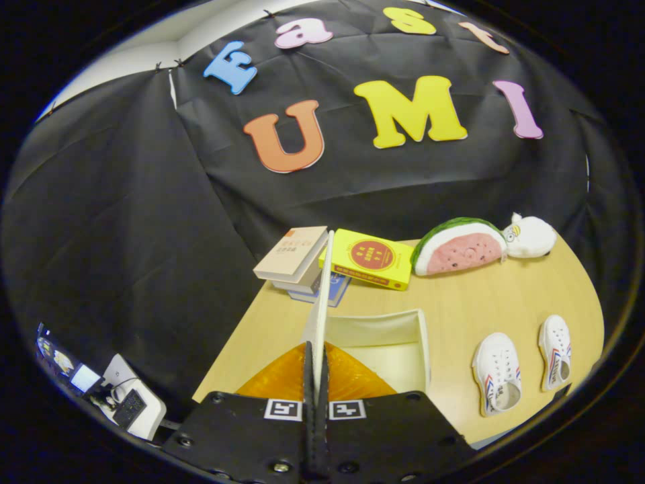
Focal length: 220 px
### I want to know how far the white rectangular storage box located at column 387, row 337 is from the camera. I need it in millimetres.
368 mm.

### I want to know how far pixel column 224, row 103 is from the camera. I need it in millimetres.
706 mm.

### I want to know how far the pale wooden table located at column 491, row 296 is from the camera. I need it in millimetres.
422 mm.

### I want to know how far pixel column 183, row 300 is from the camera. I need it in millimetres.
747 mm.

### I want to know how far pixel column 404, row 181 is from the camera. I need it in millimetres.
744 mm.

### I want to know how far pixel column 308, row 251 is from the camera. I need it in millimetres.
669 mm.

